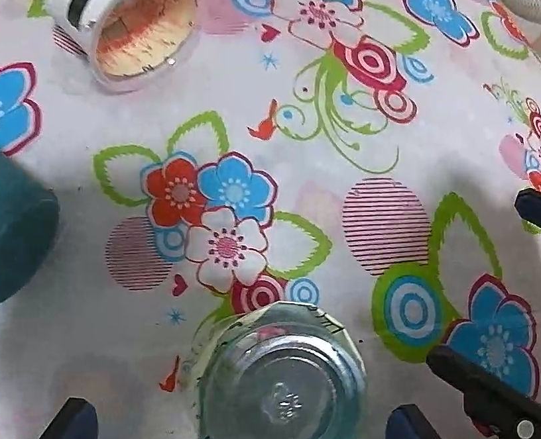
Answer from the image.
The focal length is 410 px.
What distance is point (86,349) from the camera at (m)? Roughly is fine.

About 0.17 m.

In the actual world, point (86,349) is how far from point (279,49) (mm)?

About 217 mm.

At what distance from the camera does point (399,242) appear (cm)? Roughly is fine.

About 23 cm.

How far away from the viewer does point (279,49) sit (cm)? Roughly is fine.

About 26 cm.

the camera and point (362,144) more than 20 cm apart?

Yes.

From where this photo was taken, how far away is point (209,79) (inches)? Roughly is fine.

About 9 in.

